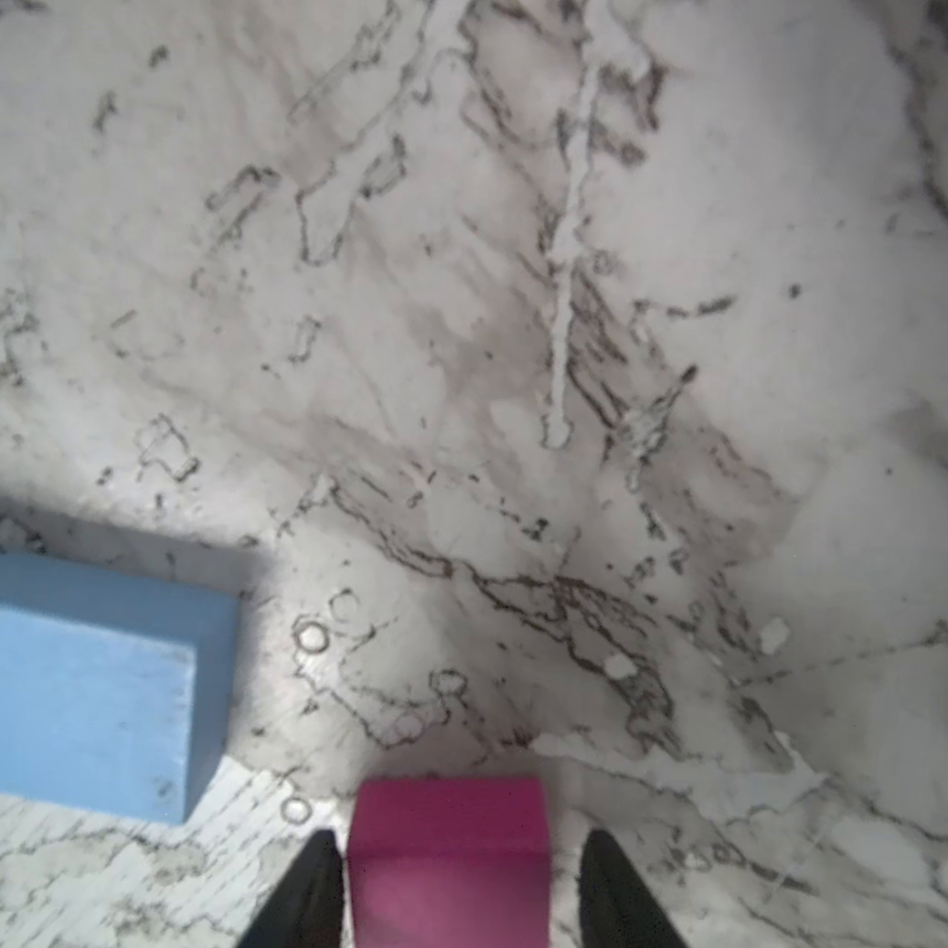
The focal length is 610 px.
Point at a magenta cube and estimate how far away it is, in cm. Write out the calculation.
Pixel: (446, 894)
Endpoints: (350, 894), (551, 891)
Span in the image = √((551 - 350)² + (894 - 891)²) = 201 px
Physical span ≈ 2.9 cm
Depth = focal length × physical span / span in the image = 610 × 2.9 / 201 = 8.8 cm
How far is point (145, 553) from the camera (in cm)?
9.2
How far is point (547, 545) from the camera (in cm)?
9.1
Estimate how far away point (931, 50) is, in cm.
7.3
